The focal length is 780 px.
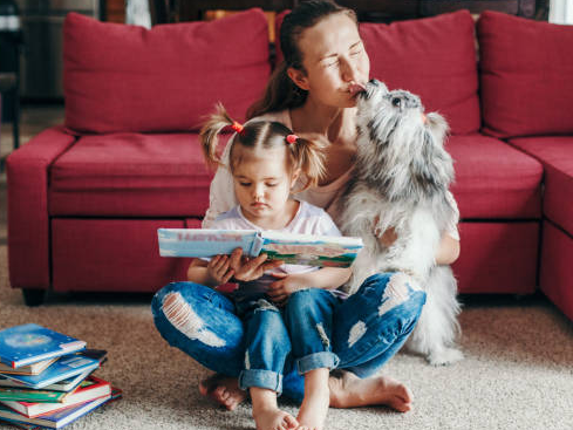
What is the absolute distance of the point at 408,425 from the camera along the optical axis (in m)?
1.58

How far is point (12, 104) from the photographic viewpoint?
4.51 meters

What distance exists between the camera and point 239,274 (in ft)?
5.04

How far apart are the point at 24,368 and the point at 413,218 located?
88 cm

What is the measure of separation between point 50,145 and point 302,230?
3.61 ft

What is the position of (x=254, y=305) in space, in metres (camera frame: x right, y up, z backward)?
(-0.07, -0.19, -1.66)

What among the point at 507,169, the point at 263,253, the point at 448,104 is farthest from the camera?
the point at 448,104

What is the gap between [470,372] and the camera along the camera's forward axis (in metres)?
1.85

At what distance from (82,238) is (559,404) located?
4.52 ft

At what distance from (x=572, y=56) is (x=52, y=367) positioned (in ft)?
6.47

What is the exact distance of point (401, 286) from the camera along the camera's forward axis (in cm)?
157

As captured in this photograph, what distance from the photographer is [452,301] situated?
1927 millimetres

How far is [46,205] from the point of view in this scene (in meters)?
2.27

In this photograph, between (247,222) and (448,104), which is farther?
(448,104)

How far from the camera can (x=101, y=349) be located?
1.89 metres

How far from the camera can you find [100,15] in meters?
7.23

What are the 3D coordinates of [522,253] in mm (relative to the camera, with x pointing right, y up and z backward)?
(691, -114, -2263)

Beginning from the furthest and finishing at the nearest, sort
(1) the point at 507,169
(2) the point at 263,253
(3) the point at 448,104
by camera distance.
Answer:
(3) the point at 448,104 → (1) the point at 507,169 → (2) the point at 263,253

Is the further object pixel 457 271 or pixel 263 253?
pixel 457 271

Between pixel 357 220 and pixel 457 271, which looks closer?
pixel 357 220

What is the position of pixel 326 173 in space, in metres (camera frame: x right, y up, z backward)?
(0.10, 0.10, -1.87)

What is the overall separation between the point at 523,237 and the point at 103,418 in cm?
129

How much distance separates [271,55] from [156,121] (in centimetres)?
51
